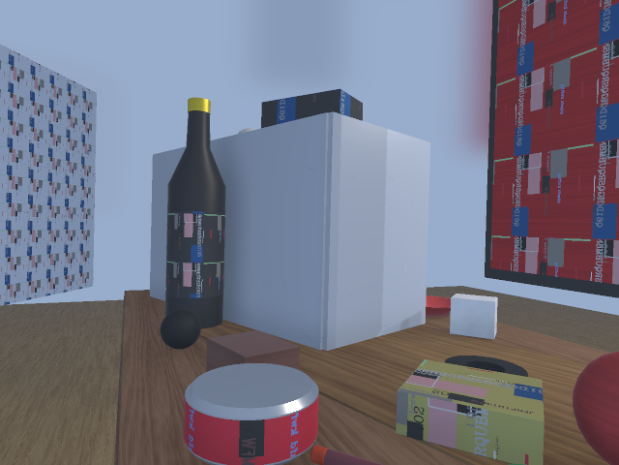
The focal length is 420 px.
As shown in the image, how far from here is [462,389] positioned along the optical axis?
27.6cm

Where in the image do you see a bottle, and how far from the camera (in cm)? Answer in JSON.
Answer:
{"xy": [196, 225], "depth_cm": 53.3}

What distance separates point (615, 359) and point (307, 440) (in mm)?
182

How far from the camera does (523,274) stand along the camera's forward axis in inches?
17.79

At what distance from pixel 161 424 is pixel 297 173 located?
297 mm

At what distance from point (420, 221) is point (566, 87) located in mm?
236

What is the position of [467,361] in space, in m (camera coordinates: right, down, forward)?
(0.140, 0.114, 0.370)

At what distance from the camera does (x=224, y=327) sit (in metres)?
0.546

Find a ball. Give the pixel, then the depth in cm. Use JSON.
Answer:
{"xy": [180, 328], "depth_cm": 43.8}

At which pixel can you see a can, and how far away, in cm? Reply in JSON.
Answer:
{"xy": [250, 415], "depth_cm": 23.0}

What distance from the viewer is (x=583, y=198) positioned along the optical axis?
39.3cm

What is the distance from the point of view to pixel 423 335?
53.3 centimetres

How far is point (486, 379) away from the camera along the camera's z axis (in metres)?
0.298

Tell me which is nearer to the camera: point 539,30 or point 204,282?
point 539,30

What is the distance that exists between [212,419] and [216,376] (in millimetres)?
49

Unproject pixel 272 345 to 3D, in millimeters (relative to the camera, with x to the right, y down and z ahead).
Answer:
(-31, 94, 350)

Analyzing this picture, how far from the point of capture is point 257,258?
0.539 metres

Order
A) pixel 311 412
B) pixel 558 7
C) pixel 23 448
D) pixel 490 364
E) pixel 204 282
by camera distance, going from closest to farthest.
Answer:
pixel 311 412 < pixel 490 364 < pixel 558 7 < pixel 204 282 < pixel 23 448

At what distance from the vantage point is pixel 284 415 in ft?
0.772

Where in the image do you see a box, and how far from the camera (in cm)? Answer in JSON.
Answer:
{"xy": [474, 412], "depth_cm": 25.2}

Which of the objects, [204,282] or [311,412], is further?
[204,282]
